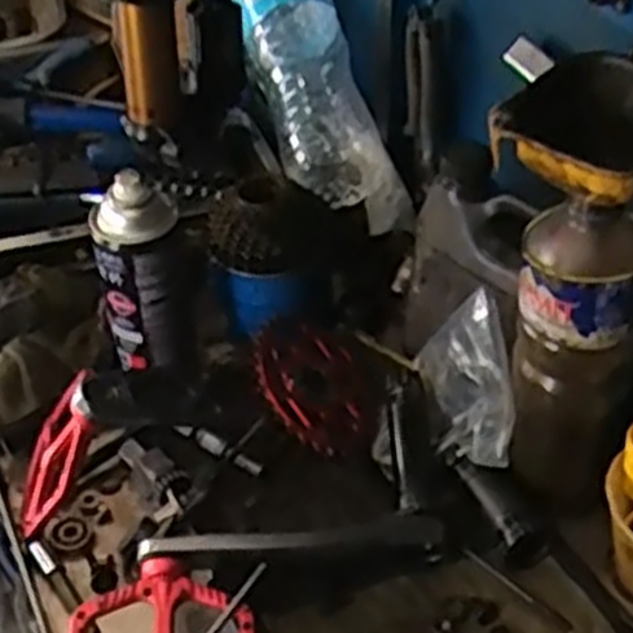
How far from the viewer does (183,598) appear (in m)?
0.63

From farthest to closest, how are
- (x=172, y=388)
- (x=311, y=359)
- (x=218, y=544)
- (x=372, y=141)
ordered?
(x=372, y=141) → (x=311, y=359) → (x=172, y=388) → (x=218, y=544)

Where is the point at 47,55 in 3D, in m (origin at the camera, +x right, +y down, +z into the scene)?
(-0.267, -0.258, 1.023)

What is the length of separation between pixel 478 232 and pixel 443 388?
120 millimetres

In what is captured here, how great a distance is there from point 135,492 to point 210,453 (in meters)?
0.06

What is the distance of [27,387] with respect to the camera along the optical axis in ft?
2.52

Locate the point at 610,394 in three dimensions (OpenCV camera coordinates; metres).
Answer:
(0.186, 0.049, 0.638)

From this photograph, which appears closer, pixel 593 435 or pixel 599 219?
pixel 599 219

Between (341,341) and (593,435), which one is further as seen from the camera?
(341,341)

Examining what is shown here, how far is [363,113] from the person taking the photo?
937mm

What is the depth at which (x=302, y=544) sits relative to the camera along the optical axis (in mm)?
657

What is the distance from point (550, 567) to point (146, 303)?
13.58 inches

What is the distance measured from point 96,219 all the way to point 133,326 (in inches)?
3.51

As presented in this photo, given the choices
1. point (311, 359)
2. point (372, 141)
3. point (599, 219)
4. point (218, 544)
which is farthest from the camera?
point (372, 141)

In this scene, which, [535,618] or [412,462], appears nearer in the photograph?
[535,618]

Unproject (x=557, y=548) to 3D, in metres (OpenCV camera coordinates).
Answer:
(0.162, 0.156, 0.673)

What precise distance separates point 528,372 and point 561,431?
0.04 meters

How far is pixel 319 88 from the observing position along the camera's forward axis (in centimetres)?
91.0

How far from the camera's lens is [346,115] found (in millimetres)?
928

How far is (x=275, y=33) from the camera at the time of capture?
92.2cm

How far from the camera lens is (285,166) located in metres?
0.90

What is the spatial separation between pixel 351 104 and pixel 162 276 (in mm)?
290

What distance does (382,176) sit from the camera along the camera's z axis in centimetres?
88.7
